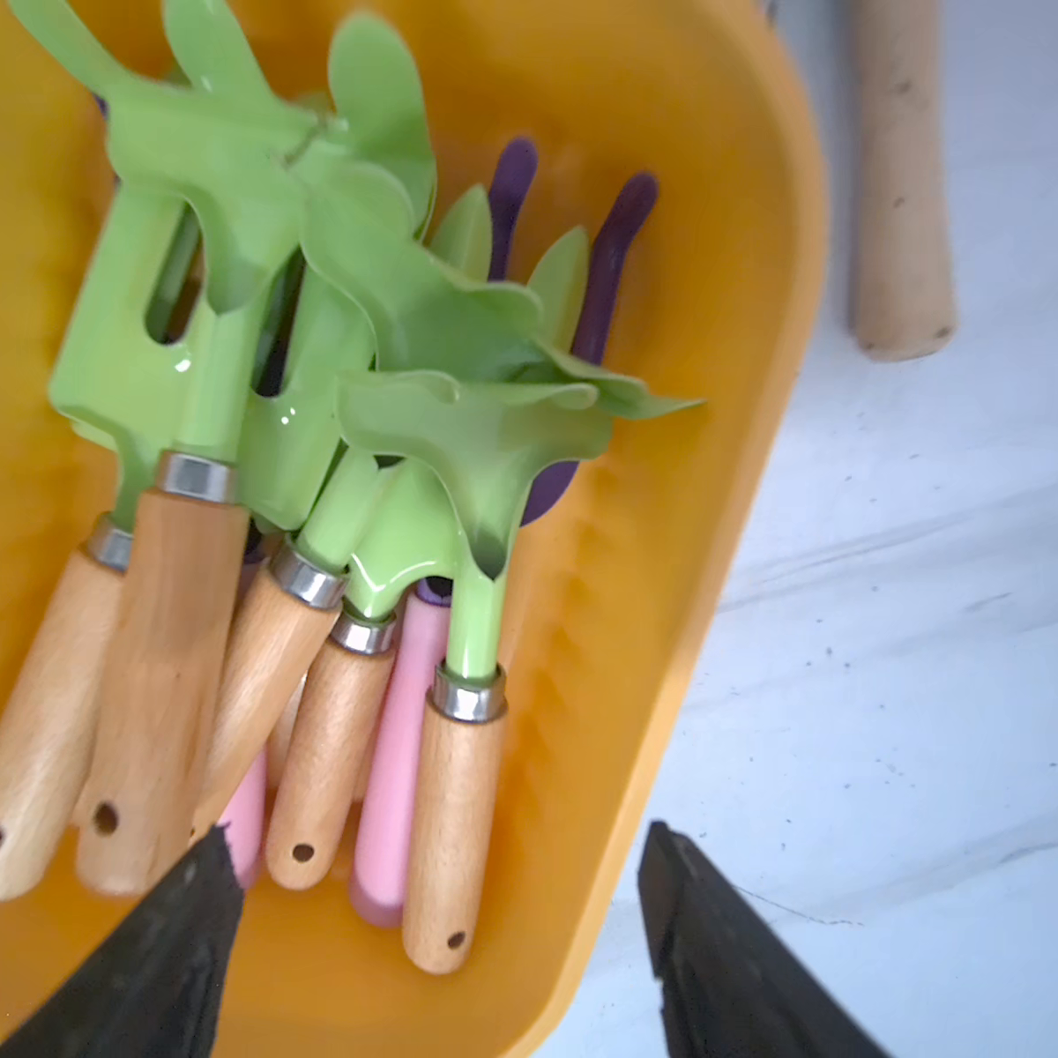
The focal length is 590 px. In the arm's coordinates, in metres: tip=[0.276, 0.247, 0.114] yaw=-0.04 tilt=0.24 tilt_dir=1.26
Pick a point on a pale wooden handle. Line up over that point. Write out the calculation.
Pale wooden handle: at (905, 273)
Where the gripper would land: (437, 686)
Error right in the picture ~ 0.120 m
Error up in the picture ~ 0.097 m
Picture right, in the arm's axes = (cos(yaw), sin(yaw)) = (cos(-0.04), sin(-0.04)) = (0.999, -0.040)
Picture up, in the arm's axes = (-sin(yaw), cos(yaw)) = (0.040, 0.999)
Move = error right * picture right + error up * picture up = 0.120 * (0.999, -0.040) + 0.097 * (0.040, 0.999) = (0.124, 0.092) m
New position = tip + move = (0.276, 0.247) + (0.124, 0.092) = (0.400, 0.339) m
Length of the move = sqrt(0.124**2 + 0.092**2) = 0.154 m
Lined up before the move (within 0.02 m)? 0.154 >= 0.02, so no
